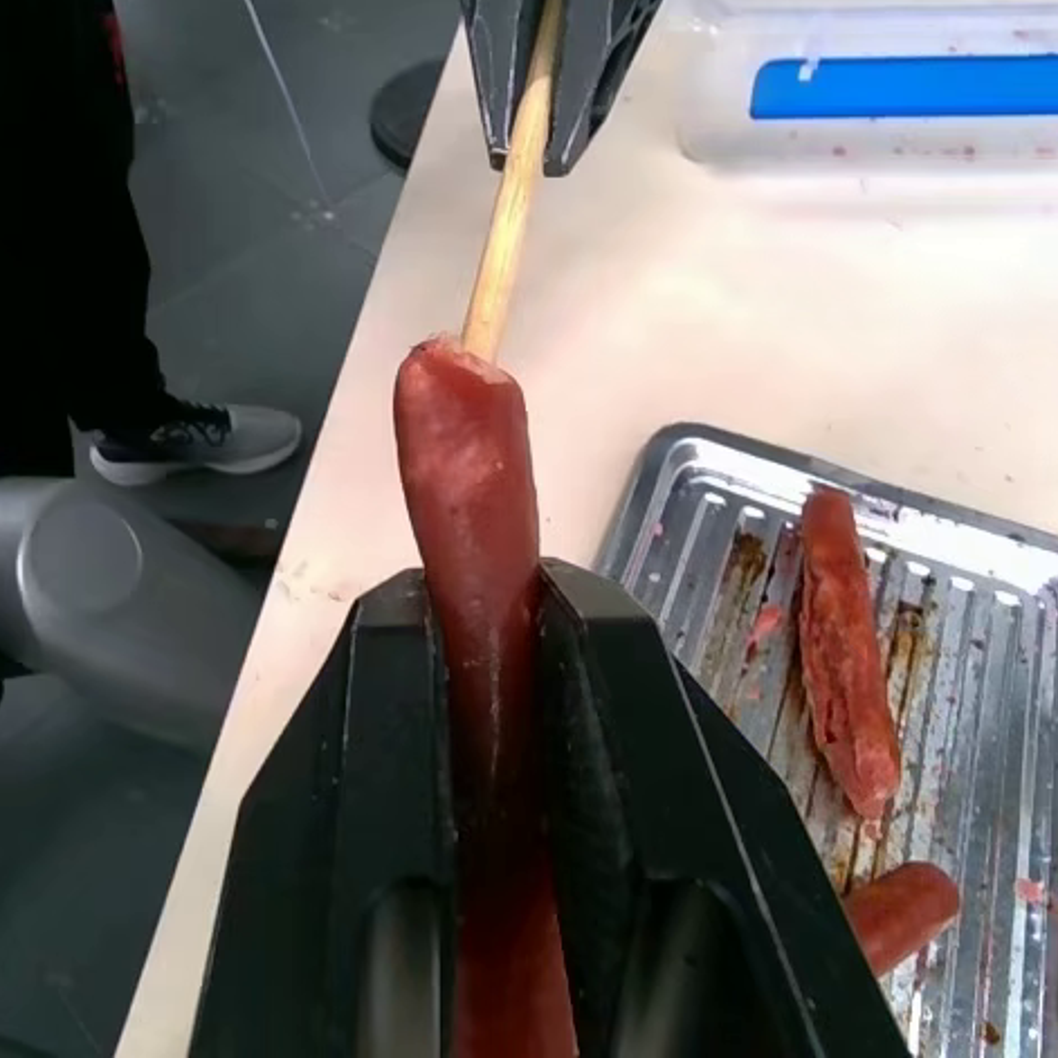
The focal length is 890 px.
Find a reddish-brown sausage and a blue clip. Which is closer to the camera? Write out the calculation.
Reddish-brown sausage: pixel (466, 508), depth ≈ 8.4 cm
Blue clip: pixel (926, 81), depth ≈ 33.1 cm
Compare the depths: 8.4 < 33.1
Answer: reddish-brown sausage
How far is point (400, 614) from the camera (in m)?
0.081
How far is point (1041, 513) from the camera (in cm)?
27.6
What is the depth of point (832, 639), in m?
0.234
